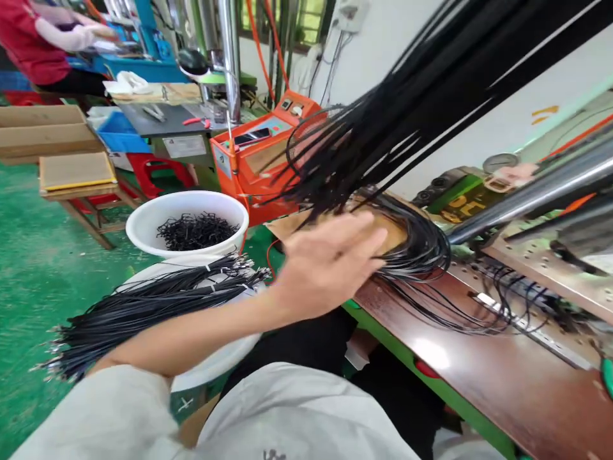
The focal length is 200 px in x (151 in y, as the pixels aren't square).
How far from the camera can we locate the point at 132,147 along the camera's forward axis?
1.129 meters

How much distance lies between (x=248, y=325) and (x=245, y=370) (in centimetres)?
35.1

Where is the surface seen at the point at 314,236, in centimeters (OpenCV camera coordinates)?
(0.7, 0.7, 16.8)

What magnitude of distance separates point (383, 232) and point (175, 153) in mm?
974

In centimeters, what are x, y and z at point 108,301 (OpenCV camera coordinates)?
(-59.9, 28.5, 56.2)

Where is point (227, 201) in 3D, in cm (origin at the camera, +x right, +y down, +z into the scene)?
(-45.1, -21.5, 111.2)

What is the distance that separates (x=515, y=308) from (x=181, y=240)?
1158mm

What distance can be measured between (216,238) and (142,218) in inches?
13.01

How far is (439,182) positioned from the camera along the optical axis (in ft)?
1.848

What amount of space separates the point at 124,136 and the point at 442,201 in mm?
1585

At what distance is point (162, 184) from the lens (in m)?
1.636

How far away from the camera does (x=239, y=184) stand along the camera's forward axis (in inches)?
35.28

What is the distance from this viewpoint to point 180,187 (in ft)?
5.413

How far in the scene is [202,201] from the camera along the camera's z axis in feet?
3.557

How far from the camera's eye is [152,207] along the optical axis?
934 mm

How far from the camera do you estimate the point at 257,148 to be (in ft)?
2.623

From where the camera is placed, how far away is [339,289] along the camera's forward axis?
17.1cm
